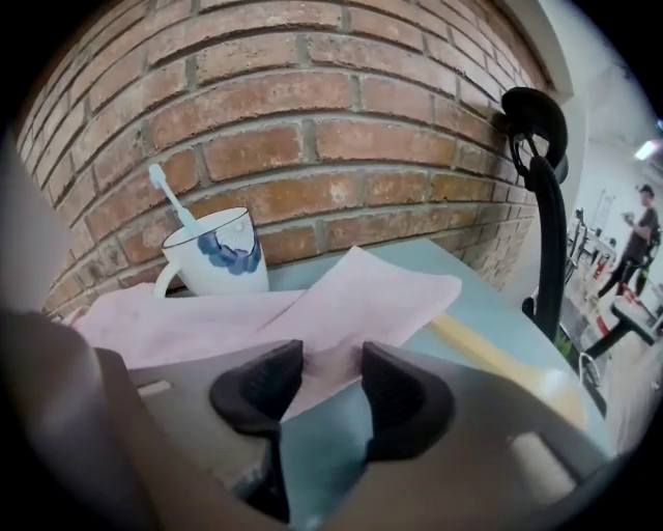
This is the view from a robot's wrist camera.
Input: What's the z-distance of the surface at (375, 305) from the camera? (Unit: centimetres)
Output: 14.0
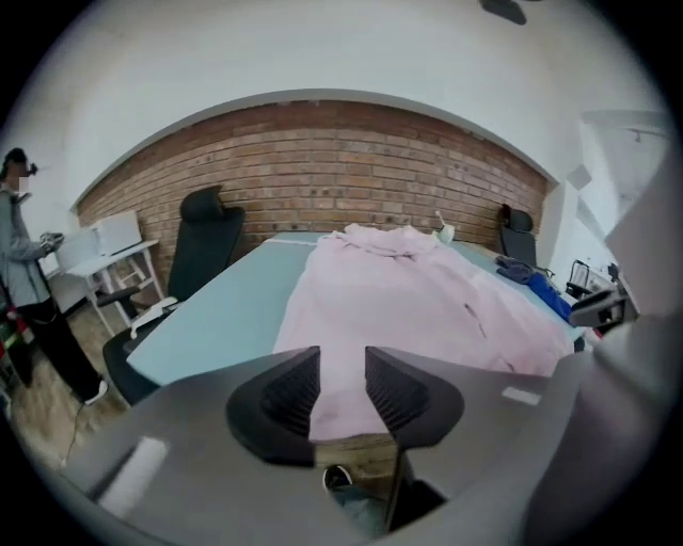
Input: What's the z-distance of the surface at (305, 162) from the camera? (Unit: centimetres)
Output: 69.2
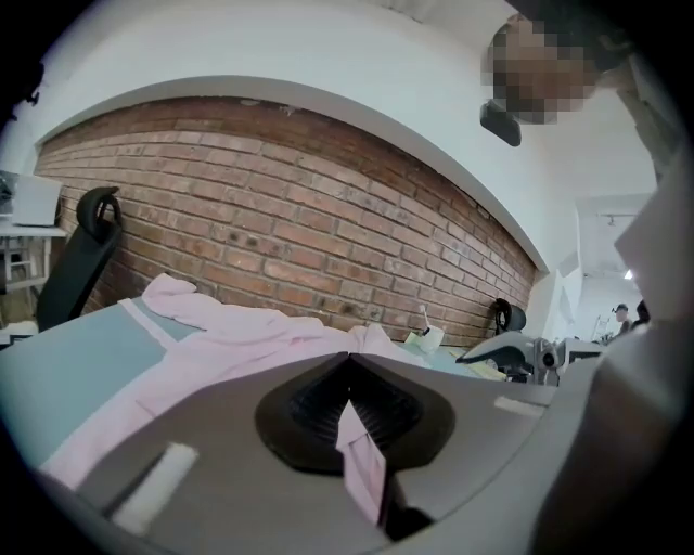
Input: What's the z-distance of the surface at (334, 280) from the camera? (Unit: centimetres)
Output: 50.7
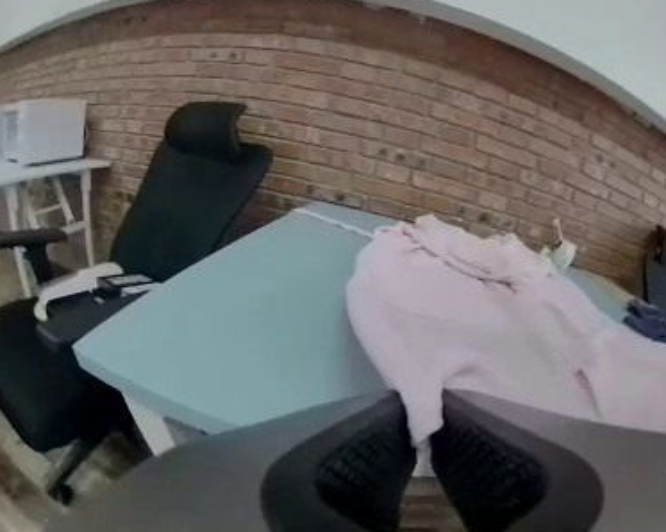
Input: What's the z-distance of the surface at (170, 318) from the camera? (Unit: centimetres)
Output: 29.8
